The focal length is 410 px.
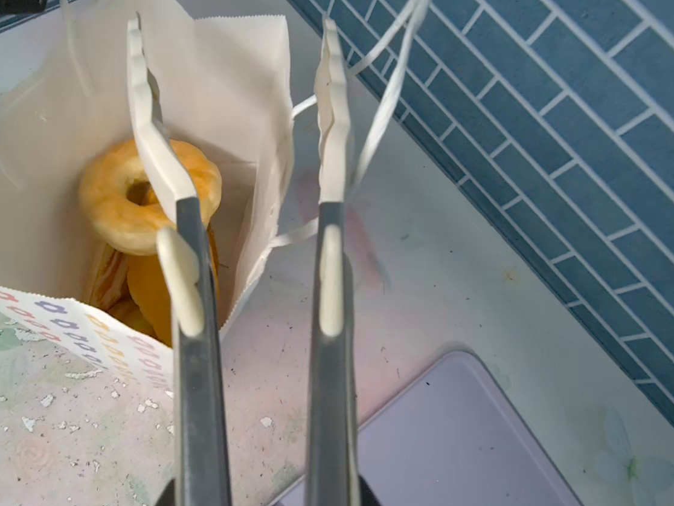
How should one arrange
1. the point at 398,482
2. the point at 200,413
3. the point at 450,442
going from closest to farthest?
the point at 200,413 < the point at 398,482 < the point at 450,442

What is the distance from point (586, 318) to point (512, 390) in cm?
17.2

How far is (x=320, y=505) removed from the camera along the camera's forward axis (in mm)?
70

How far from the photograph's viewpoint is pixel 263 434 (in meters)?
0.425

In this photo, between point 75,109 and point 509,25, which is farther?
point 509,25

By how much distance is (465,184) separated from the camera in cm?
65.7

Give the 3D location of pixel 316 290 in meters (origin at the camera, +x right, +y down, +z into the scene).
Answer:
(-0.005, 0.008, 0.091)

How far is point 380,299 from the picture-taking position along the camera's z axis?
531mm

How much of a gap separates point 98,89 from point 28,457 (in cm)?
33.4

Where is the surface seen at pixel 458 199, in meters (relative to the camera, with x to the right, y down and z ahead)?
(0.165, -0.069, 0.631)

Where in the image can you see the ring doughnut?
(104, 197)

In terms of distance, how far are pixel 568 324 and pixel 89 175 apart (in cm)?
61.1

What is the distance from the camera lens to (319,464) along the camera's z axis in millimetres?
73

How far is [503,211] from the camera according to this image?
639 millimetres

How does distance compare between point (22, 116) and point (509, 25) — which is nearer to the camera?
point (22, 116)

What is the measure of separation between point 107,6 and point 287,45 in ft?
0.350

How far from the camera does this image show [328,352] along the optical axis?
8.3 cm

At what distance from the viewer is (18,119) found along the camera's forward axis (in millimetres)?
198
